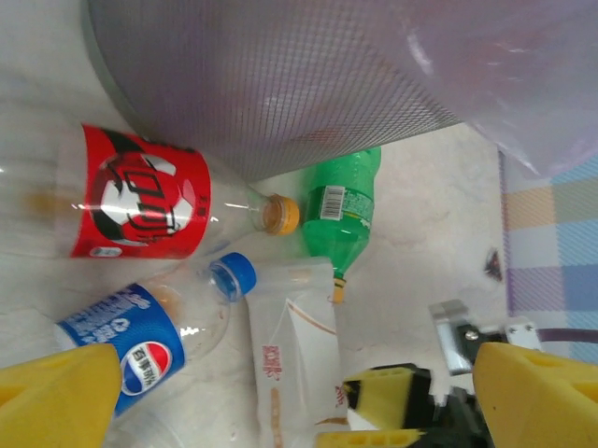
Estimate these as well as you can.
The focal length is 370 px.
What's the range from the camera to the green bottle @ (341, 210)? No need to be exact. The green bottle @ (341, 210) sits 31 centimeters from the camera.
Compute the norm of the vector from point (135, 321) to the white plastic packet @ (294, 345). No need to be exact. The vector from point (135, 321) to the white plastic packet @ (294, 345) has a length of 11 centimeters.
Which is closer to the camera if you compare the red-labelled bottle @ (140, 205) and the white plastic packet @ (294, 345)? Out of the red-labelled bottle @ (140, 205) and the white plastic packet @ (294, 345), closest to the camera is the red-labelled bottle.
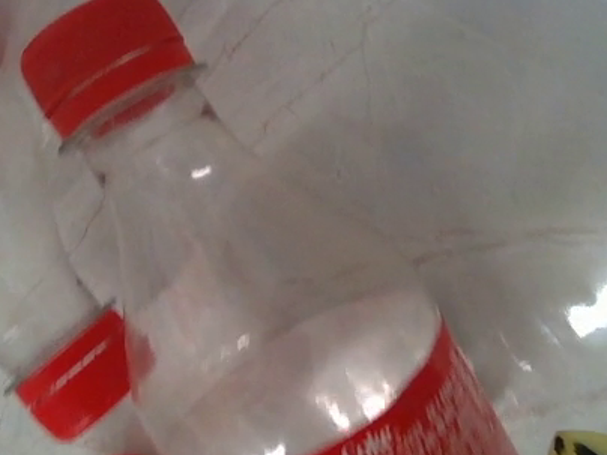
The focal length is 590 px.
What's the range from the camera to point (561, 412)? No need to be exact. Point (561, 412) sits 15 centimeters from the camera.
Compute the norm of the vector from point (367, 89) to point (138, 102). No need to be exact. The vector from point (367, 89) to point (138, 102) has a length of 5 centimeters.
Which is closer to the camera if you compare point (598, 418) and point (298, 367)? Out of point (598, 418) and point (298, 367), closest to the camera is point (298, 367).
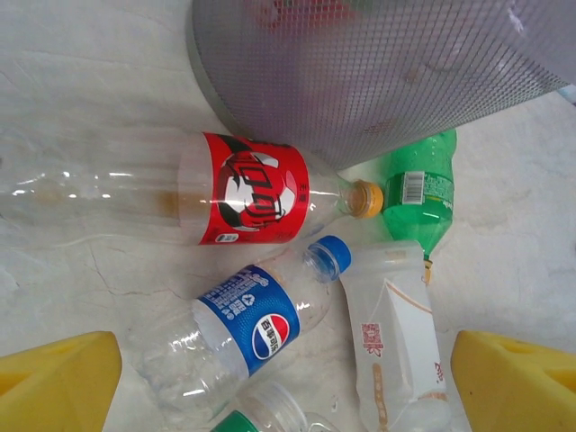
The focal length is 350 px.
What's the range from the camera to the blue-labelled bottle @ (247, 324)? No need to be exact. The blue-labelled bottle @ (247, 324) sits 19 centimeters from the camera.
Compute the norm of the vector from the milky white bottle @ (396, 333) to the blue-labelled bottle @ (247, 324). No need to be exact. The vector from the milky white bottle @ (396, 333) to the blue-labelled bottle @ (247, 324) has a length of 12 centimeters.
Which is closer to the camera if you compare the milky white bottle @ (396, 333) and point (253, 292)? Out of the milky white bottle @ (396, 333) and point (253, 292), closest to the camera is point (253, 292).
